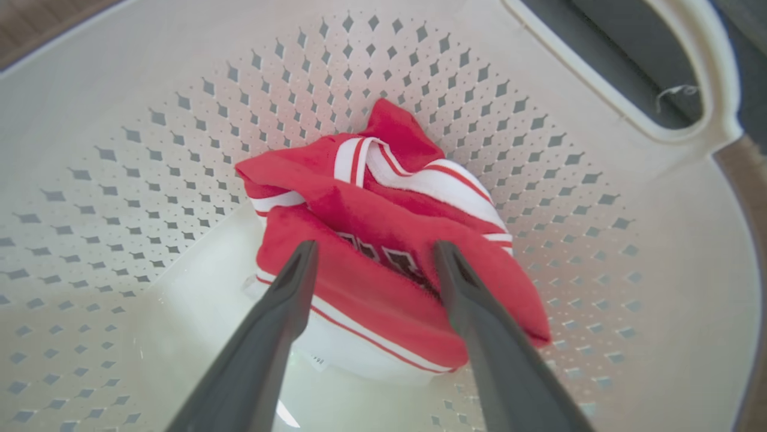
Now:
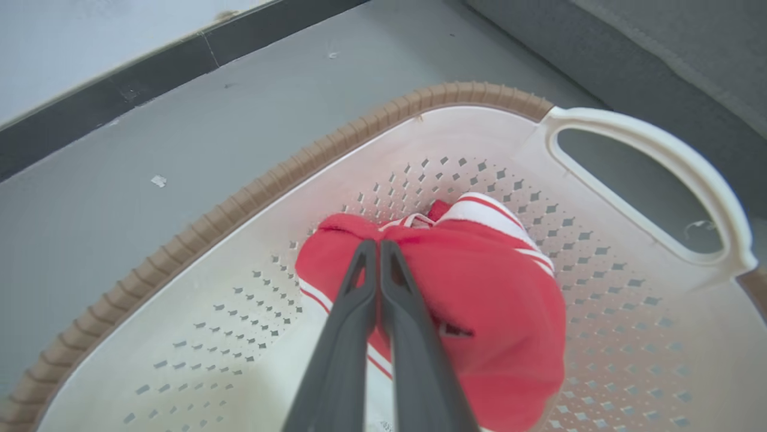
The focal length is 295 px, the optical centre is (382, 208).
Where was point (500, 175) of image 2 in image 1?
[443, 46]
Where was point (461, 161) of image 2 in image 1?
[396, 24]
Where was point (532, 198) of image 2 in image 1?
[480, 76]
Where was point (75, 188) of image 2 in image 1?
out of view
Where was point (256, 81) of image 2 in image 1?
out of view
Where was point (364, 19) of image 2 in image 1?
out of view
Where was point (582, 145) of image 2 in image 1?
hidden
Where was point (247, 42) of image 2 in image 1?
out of view
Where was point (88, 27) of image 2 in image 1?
out of view
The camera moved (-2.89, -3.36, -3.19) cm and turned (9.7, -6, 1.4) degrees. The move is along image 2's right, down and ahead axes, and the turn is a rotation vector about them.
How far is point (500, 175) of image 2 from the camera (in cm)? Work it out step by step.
Same point in image 1: (443, 46)
Lens distortion: small
Without the rotation = (443, 46) rotated by (-9.7, 6, -1.4) degrees = (467, 101)
Parallax in y = 101 - 175 = -74 px
Pixels from centre = 101 - 208 = -107 px
Depth = (focal length * move down - pixels from centre * move ahead) / parallax = (295 * (-3.36) - (-107) * (-3.19)) / (-74) = (-991.2 - 341.33) / (-74) = -1332.53 / (-74) = 18.0 cm
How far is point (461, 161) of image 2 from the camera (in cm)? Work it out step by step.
Same point in image 1: (396, 24)
Lens distortion: small
Without the rotation = (396, 24) rotated by (-9.7, 6, -1.4) degrees = (421, 85)
Parallax in y = 85 - 161 = -76 px
Pixels from centre = 85 - 208 = -123 px
Depth = (focal length * move down - pixels from centre * move ahead) / parallax = (295 * (-3.36) - (-123) * (-3.19)) / (-76) = (-991.2 - 392.37) / (-76) = -1383.57 / (-76) = 18.2 cm
